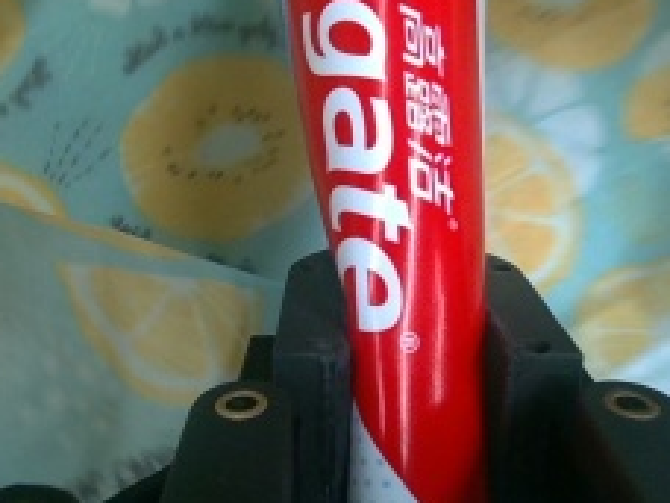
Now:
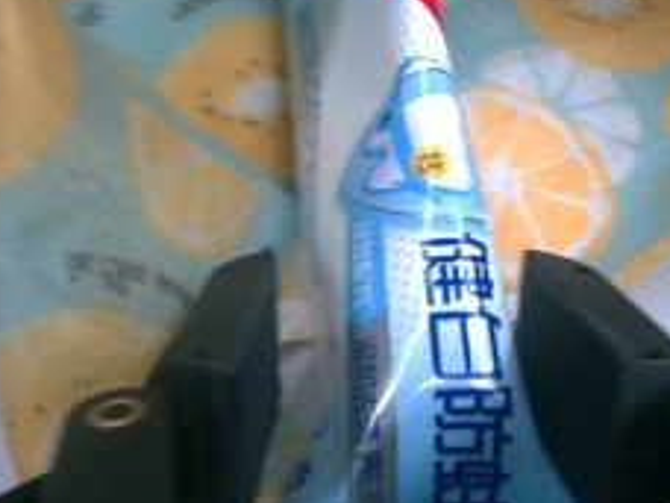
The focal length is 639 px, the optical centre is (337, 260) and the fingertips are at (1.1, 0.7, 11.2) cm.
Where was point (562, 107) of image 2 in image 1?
[524, 118]
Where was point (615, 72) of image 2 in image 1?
[576, 71]
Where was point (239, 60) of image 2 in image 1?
[199, 107]
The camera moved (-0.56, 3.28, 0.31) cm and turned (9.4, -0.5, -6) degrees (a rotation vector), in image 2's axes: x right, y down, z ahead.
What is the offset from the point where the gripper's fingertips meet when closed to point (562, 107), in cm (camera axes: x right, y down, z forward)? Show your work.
Same point in image 1: (524, 118)
Lens distortion: small
With the camera's turn undone = (524, 118) rotated by (-9.4, 0.5, 6) degrees = (534, 245)
Disparity in y = 245 − 107 = 138 px
Pixels from centre = 245 − 260 = -15 px
Depth = (focal length × move down − pixels from centre × move ahead) ÷ disparity = (639 × 3.28 − (-15) × 0.31) ÷ 138 = (2095.92 − (-4.65)) ÷ 138 = 2100.57 ÷ 138 = 15.2 cm
Right of the camera = (x − centre x) × depth ÷ focal length = (562 − 337) × 15.2 ÷ 639 = 5.4 cm
Down from the camera = (y − centre y) × depth ÷ focal length = (107 − 260) × 15.2 ÷ 639 = -3.6 cm
From the fingertips = (right, down, depth) − fingertips = (5.4, -3.6, 15.2) − (1.1, 0.7, 11.2) = (4.3, -4.3, 4.0) cm
Would closing now pinch that exact spot? no
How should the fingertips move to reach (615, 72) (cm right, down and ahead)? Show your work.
Same point in image 1: (576, 71)
Lens distortion: small
With the camera's turn undone = (576, 71) rotated by (-9.4, 0.5, 6) degrees = (587, 205)
Disparity in y = 205 − 72 = 133 px
Pixels from centre = 205 − 260 = -55 px
Depth = (focal length × move down − pixels from centre × move ahead) ÷ disparity = (639 × 3.28 − (-55) × 0.31) ÷ 133 = (2095.92 − (-17.05)) ÷ 133 = 2112.97 ÷ 133 = 15.9 cm
Right of the camera = (x − centre x) × depth ÷ focal length = (615 − 337) × 15.9 ÷ 639 = 6.9 cm
Down from the camera = (y − centre y) × depth ÷ focal length = (72 − 260) × 15.9 ÷ 639 = -4.7 cm
From the fingertips = (right, down, depth) − fingertips = (6.9, -4.7, 15.9) − (1.1, 0.7, 11.2) = (5.8, -5.4, 4.7) cm
Would closing now pinch that exact spot? no
